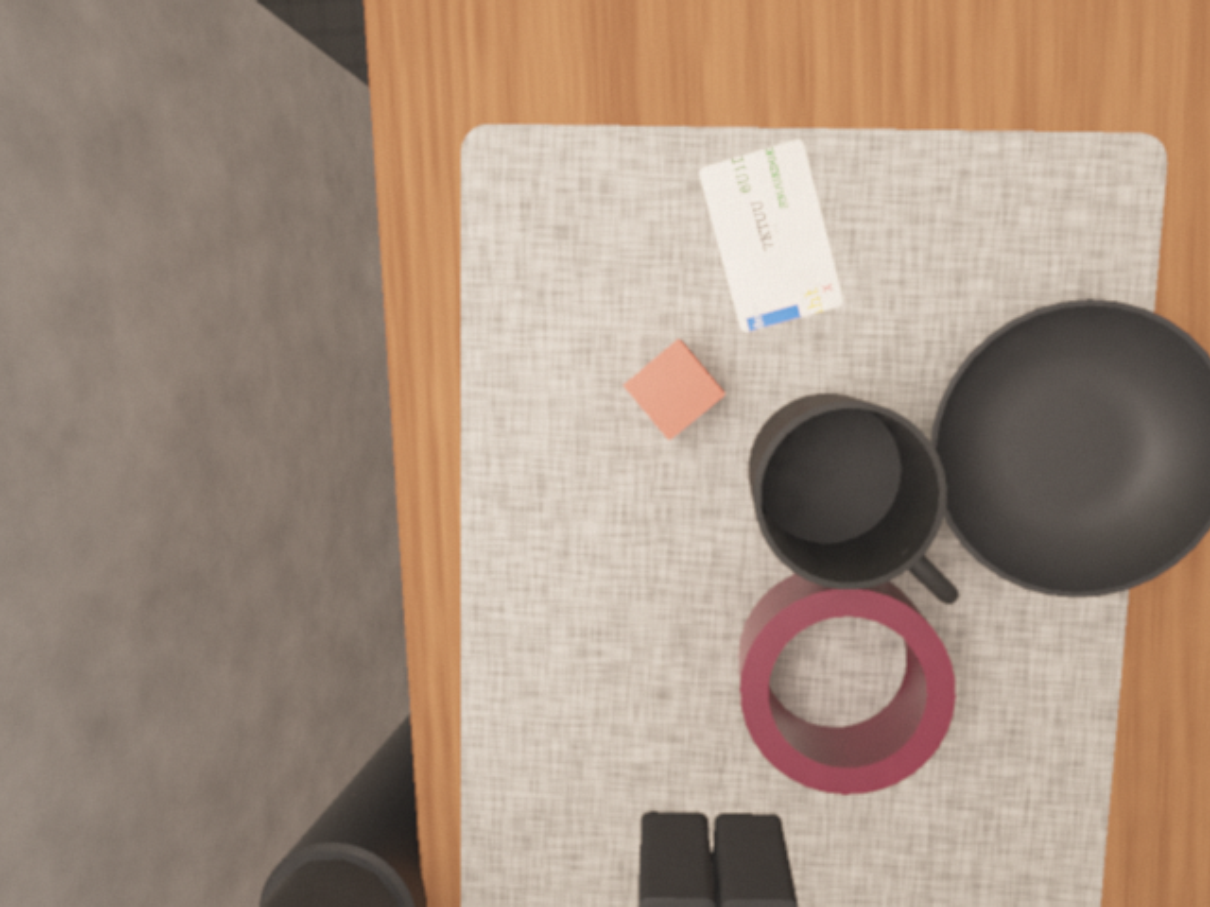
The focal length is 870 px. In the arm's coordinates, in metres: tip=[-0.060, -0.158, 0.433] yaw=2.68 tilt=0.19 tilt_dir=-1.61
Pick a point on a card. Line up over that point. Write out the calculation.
Card: pixel (772, 235)
Where the gripper would land: (717, 500)
Gap right in the image ≈ 0.023 m
Gap up in the image ≈ 0.139 m
Image right, in the arm's axes = (cos(yaw), sin(yaw)) = (cos(2.68), sin(2.68)) = (-0.895, 0.445)
Image up, in the arm's axes = (-sin(yaw), cos(yaw)) = (-0.445, -0.895)
Move = gap right × image right + gap up × image up = 0.023 × (-0.895, 0.445) + 0.139 × (-0.445, -0.895) = (-0.082, -0.114) m
New position = tip + move = (-0.060, -0.158) + (-0.082, -0.114) = (-0.142, -0.272) m
Length of the move = √((-0.082)² + (-0.114)²) = 0.140 m
Lined up before moving (within 0.02 m)? 0.140 ≥ 0.02, so no
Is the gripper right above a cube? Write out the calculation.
Cube: pixel (674, 390)
Where the gripper would land: (717, 500)
Gap right in the image ≈ -0.023 m
Gap up in the image ≈ 0.059 m
Image right, in the arm's axes = (cos(yaw), sin(yaw)) = (cos(2.68), sin(2.68)) = (-0.895, 0.445)
Image up, in the arm's axes = (-sin(yaw), cos(yaw)) = (-0.445, -0.895)
Move = gap right × image right + gap up × image up = -0.023 × (-0.895, 0.445) + 0.059 × (-0.445, -0.895) = (-0.006, -0.063) m
New position = tip + move = (-0.060, -0.158) + (-0.006, -0.063) = (-0.066, -0.221) m
Length of the move = √((-0.006)² + (-0.063)²) = 0.063 m
Lined up (within 0.02 m)? 0.063 ≥ 0.02, so no
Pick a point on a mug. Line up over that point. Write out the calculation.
Mug: pixel (849, 494)
Where the gripper would land: (717, 500)
Gap right in the image ≈ 0.069 m
Gap up in the image ≈ 0.007 m
Image right, in the arm's axes = (cos(yaw), sin(yaw)) = (cos(2.68), sin(2.68)) = (-0.895, 0.445)
Image up, in the arm's axes = (-sin(yaw), cos(yaw)) = (-0.445, -0.895)
Move = gap right × image right + gap up × image up = 0.069 × (-0.895, 0.445) + 0.007 × (-0.445, -0.895) = (-0.065, 0.024) m
New position = tip + move = (-0.060, -0.158) + (-0.065, 0.024) = (-0.125, -0.134) m
Length of the move = √((-0.065)² + 0.024²) = 0.069 m
Lined up before moving (within 0.02 m)? 0.069 ≥ 0.02, so no
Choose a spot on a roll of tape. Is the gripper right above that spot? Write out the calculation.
Roll of tape: pixel (870, 739)
Where the gripper would land: (717, 500)
Gap right in the image ≈ 0.084 m
Gap up in the image ≈ -0.117 m
Image right, in the arm's axes = (cos(yaw), sin(yaw)) = (cos(2.68), sin(2.68)) = (-0.895, 0.445)
Image up, in the arm's axes = (-sin(yaw), cos(yaw)) = (-0.445, -0.895)
Move = gap right × image right + gap up × image up = 0.084 × (-0.895, 0.445) + (-0.117) × (-0.445, -0.895) = (-0.023, 0.142) m
New position = tip + move = (-0.060, -0.158) + (-0.023, 0.142) = (-0.083, -0.016) m
Length of the move = √((-0.023)² + 0.142²) = 0.144 m
Lined up (within 0.02 m)? 0.144 ≥ 0.02, so no
